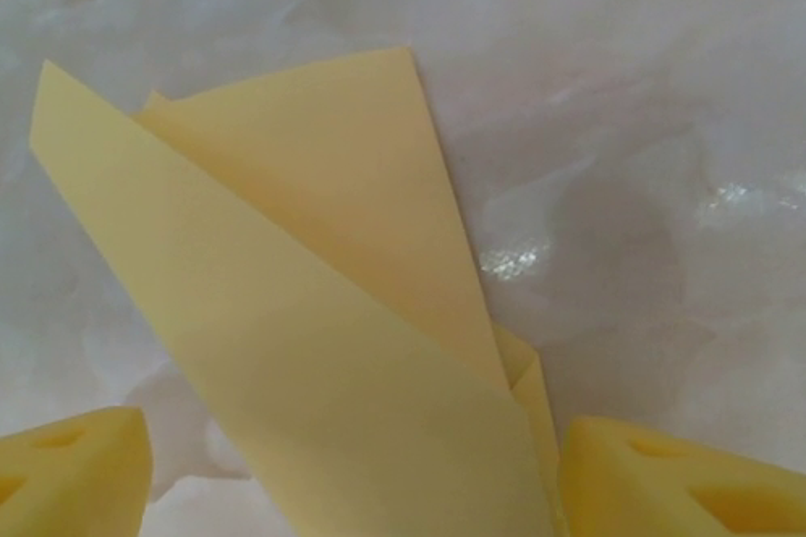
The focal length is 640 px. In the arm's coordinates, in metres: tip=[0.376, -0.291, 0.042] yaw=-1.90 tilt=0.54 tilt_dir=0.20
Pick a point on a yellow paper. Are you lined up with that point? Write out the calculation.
Yellow paper: at (330, 303)
Going straight down, the gripper lands at: (388, 406)
Gap right in the picture ≈ -0.011 m
Gap up in the picture ≈ 0.017 m
Picture right, in the arm's axes = (cos(yaw), sin(yaw)) = (cos(-1.90), sin(-1.90)) = (-0.323, -0.946)
Picture up, in the arm's axes = (-sin(yaw), cos(yaw)) = (0.946, -0.323)
Move = gap right * picture right + gap up * picture up = -0.011 * (-0.323, -0.946) + 0.017 * (0.946, -0.323) = (0.020, 0.005) m
Goal = tip + move = (0.376, -0.291) + (0.020, 0.005) = (0.396, -0.286) m
Distance to move = sqrt(0.020^2 + 0.005^2) = 0.021 m
Lined up (within 0.02 m)? 0.021 >= 0.02, so no
